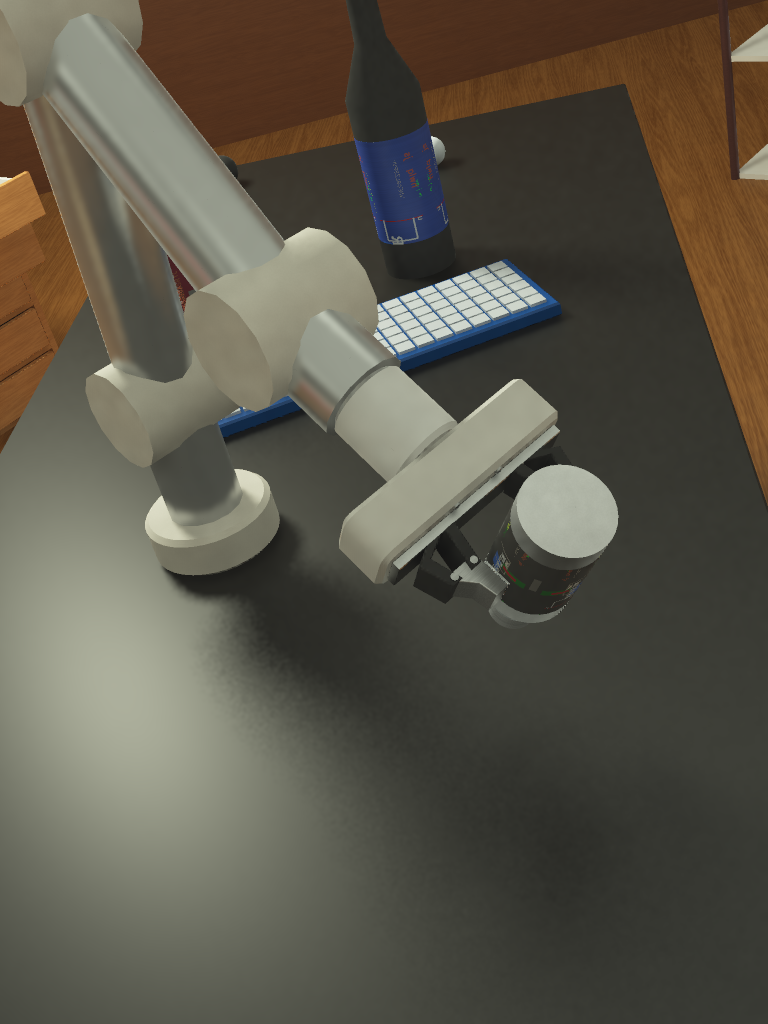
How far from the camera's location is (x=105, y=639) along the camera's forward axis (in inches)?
36.66

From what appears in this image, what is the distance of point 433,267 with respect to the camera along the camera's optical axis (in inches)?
51.84

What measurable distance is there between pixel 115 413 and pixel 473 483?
330mm

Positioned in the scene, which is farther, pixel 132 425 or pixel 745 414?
pixel 745 414

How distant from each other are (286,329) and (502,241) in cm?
69.8

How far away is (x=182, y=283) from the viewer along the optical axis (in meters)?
1.24

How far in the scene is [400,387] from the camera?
0.70 m

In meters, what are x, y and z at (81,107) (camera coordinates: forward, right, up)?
(0.729, -0.175, 0.234)

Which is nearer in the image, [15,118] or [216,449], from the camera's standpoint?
[216,449]

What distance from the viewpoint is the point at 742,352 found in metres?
2.29

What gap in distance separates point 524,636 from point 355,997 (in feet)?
0.90

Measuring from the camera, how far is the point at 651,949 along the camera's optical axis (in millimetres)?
620

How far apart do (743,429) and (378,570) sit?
1.55 m

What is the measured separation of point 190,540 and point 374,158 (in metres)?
0.50

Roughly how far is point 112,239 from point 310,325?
7.45 inches

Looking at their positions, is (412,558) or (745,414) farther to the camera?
(745,414)

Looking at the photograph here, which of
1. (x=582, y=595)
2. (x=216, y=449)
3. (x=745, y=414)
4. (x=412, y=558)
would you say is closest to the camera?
(x=412, y=558)

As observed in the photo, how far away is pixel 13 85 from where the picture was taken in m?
0.74

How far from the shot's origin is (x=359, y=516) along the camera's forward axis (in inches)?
26.39

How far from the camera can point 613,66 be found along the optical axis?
377.7cm

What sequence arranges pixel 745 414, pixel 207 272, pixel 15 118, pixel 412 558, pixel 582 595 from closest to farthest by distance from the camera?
pixel 412 558
pixel 207 272
pixel 582 595
pixel 745 414
pixel 15 118

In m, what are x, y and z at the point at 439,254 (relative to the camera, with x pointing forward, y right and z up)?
(1.314, 0.058, 0.269)

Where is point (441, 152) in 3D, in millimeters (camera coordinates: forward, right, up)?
(1562, 71, 446)
